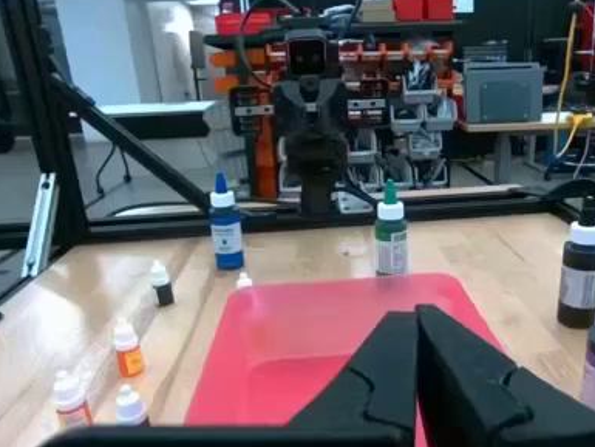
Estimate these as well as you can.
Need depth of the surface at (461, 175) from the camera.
About 330.2 cm.
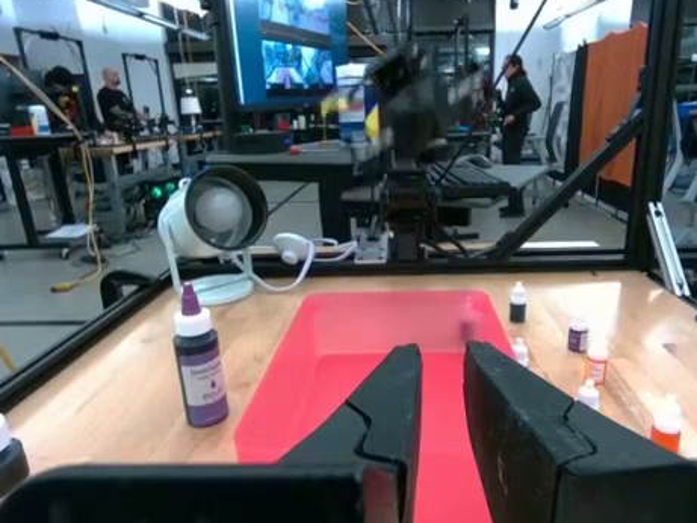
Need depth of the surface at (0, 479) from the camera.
About 27.4 cm.
